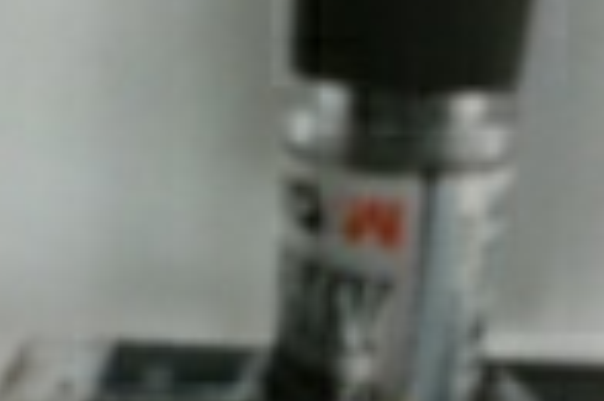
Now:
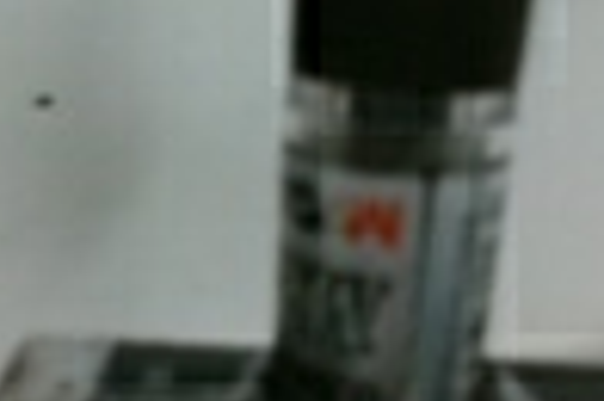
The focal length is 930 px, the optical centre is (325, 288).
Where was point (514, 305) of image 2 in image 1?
out of view
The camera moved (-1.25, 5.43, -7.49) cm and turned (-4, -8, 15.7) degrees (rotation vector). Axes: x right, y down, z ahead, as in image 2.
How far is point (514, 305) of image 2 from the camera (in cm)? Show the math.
In image 1: out of view, so can't triangulate
Depth ≈ 19.2 cm
